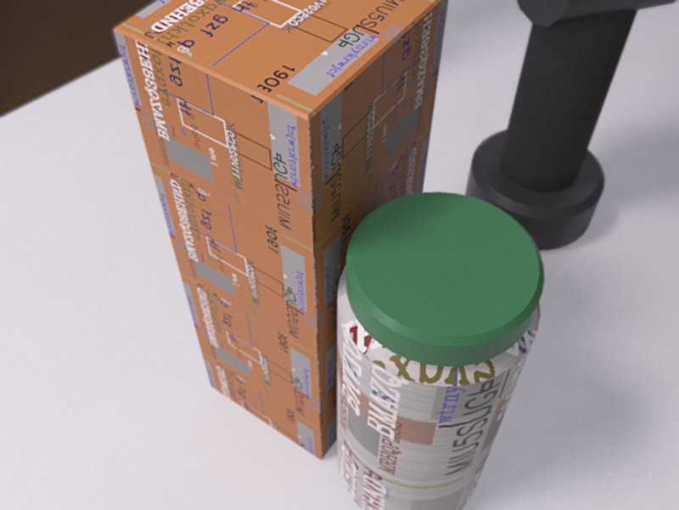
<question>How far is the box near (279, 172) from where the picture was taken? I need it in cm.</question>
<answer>19.9</answer>
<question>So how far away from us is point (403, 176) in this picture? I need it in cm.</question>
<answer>25.3</answer>
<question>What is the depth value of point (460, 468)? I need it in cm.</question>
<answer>26.7</answer>
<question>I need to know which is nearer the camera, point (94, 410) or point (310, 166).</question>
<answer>point (310, 166)</answer>
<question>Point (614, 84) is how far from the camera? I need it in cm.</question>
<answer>51.4</answer>
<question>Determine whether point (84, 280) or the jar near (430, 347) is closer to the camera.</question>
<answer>jar near (430, 347)</answer>
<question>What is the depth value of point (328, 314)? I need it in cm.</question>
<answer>25.2</answer>
